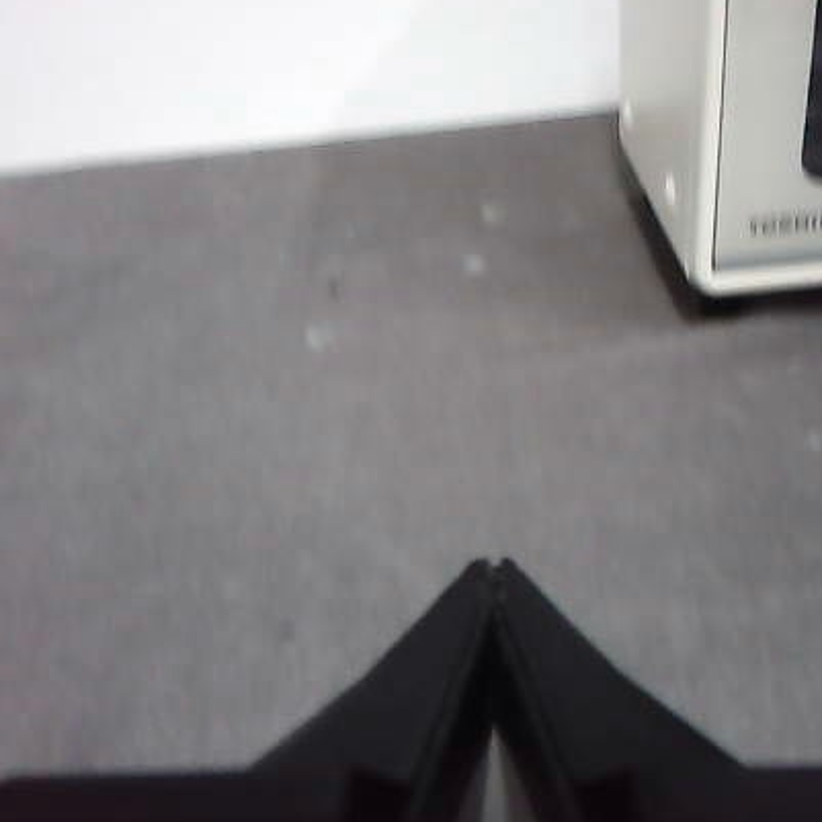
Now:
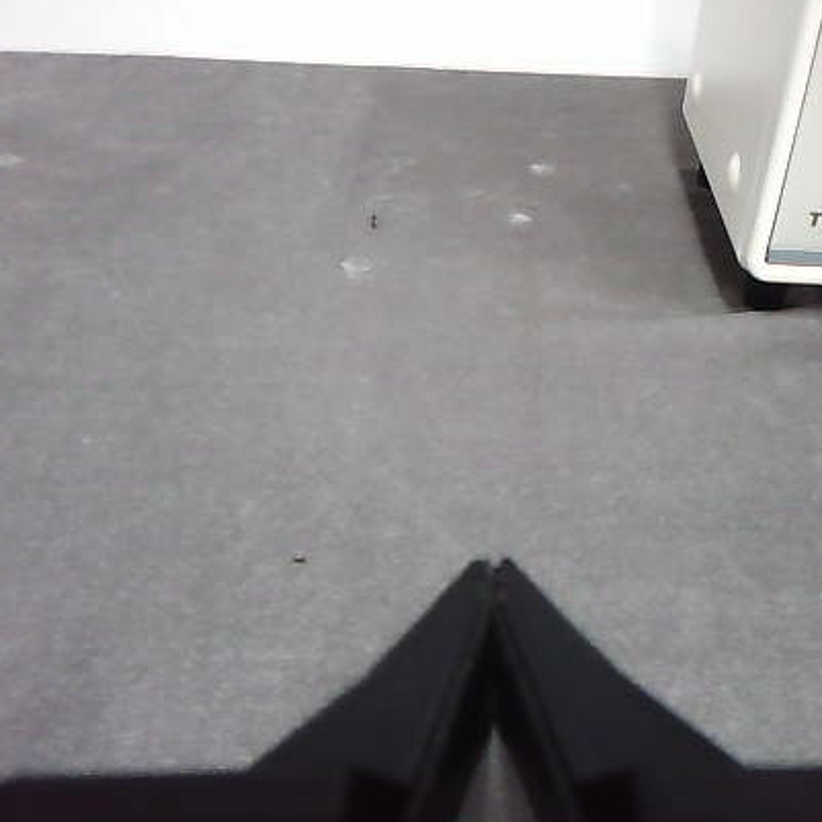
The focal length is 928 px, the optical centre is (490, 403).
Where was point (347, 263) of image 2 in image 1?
[310, 333]
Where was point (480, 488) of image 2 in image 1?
[460, 533]
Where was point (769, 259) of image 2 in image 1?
[716, 273]
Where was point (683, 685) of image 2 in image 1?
[677, 692]
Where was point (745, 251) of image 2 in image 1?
[691, 268]
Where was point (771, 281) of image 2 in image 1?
[721, 295]
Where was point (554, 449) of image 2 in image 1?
[529, 484]
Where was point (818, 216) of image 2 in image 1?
[757, 224]
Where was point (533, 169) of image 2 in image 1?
[484, 215]
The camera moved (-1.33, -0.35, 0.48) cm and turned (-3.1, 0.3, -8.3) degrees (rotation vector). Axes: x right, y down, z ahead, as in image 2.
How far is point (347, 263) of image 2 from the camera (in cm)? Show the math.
Match in image 1: (310, 333)
Lens distortion: small
Corrected for the turn = (310, 333) rotated by (3.1, -0.3, 8.3) degrees = (320, 256)
Shift in x = 320 - 347 = -27 px
Pixels from centre = 320 - 490 = -170 px
Depth = (focal length * move right - pixels from centre * move ahead) / shift = (928 * (-1.33) - (-170) * 0.48) / (-27) = (-1234.24 - (-81.6)) / (-27) = -1152.64 / (-27) = 42.7 cm
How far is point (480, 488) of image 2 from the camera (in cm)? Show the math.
Match in image 1: (460, 533)
Lens distortion: small
Corrected for the turn = (460, 533) rotated by (3.1, -0.3, 8.3) degrees = (441, 476)
Shift in x = 441 - 480 = -39 px
Pixels from centre = 441 - 490 = -49 px
Depth = (focal length * move right - pixels from centre * move ahead) / shift = (928 * (-1.33) - (-49) * 0.48) / (-39) = (-1234.24 - (-23.52)) / (-39) = -1210.72 / (-39) = 31.0 cm
